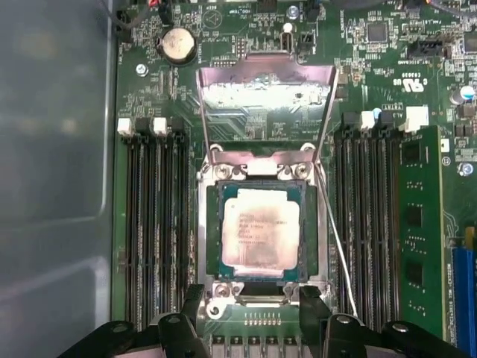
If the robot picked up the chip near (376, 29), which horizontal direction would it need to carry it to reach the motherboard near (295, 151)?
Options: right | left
left

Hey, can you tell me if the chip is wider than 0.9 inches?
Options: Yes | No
No

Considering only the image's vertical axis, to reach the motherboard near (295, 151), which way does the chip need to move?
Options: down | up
down

